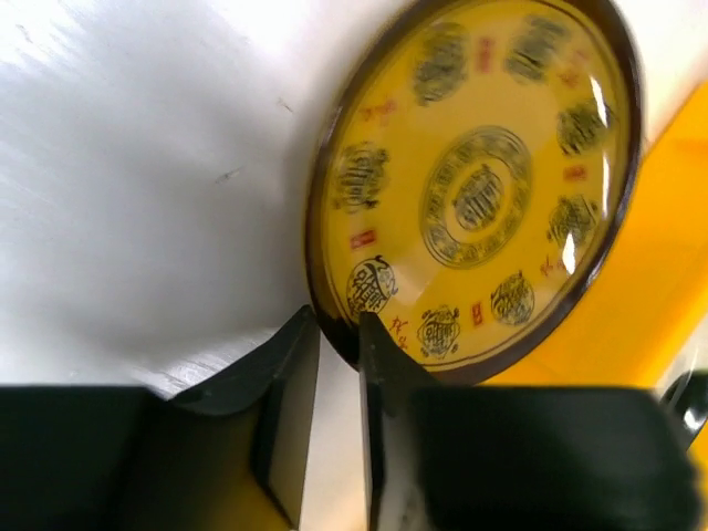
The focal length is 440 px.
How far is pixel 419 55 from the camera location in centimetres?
13.1

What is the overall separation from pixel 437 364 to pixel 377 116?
0.100m

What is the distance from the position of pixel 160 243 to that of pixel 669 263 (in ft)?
0.620

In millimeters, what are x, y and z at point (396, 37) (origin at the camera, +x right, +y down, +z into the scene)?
(12, -68, 127)

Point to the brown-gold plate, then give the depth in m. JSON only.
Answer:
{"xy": [476, 188], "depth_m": 0.162}

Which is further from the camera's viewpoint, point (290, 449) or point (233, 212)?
point (233, 212)

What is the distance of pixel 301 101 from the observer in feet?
0.404

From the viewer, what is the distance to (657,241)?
7.25 inches

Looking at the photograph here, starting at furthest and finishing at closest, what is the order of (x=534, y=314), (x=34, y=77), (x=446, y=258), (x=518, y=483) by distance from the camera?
(x=534, y=314) > (x=446, y=258) > (x=34, y=77) > (x=518, y=483)

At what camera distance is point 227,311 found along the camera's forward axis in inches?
5.27

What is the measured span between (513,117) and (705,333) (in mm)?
230

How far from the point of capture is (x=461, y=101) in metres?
0.145

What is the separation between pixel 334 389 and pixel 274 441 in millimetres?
92

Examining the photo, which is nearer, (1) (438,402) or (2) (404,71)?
(1) (438,402)

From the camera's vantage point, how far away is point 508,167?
6.52 inches

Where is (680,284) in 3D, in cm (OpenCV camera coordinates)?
(12.6, 0.6, 16.6)

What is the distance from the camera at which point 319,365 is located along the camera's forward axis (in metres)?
0.159

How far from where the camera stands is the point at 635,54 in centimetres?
16.8
